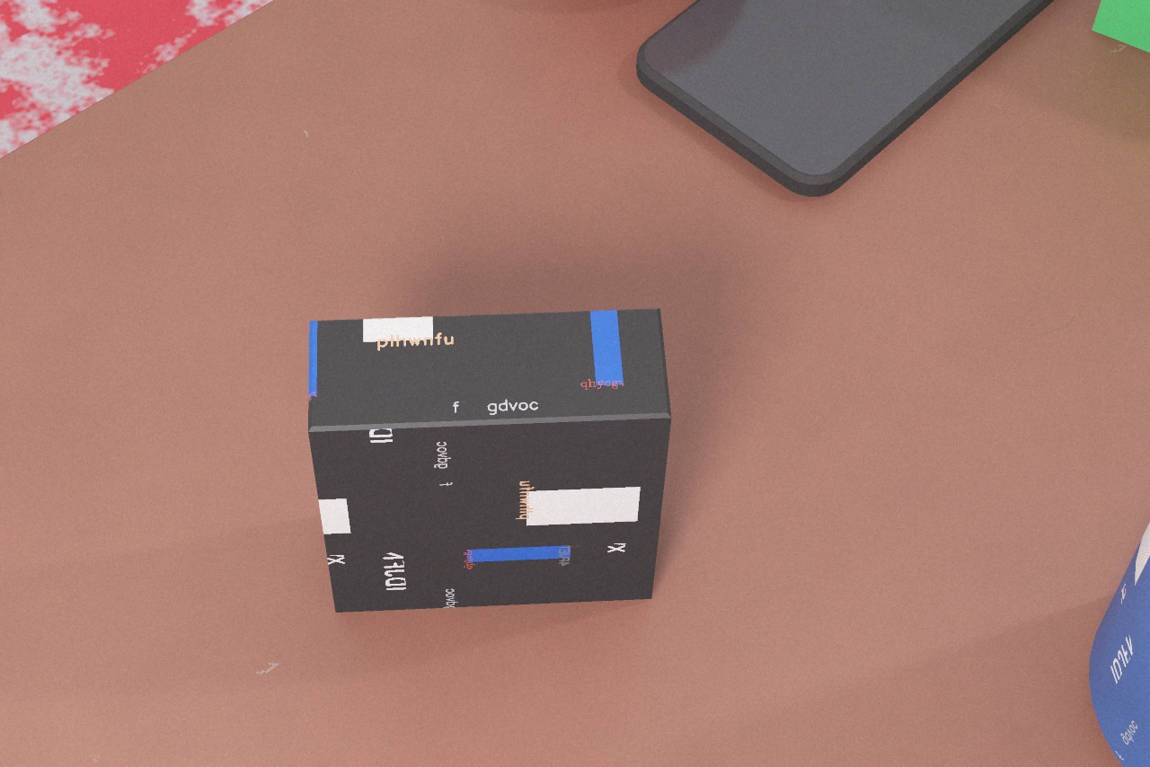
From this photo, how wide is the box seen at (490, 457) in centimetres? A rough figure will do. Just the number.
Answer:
7
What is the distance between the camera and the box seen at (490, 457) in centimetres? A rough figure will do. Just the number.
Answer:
44
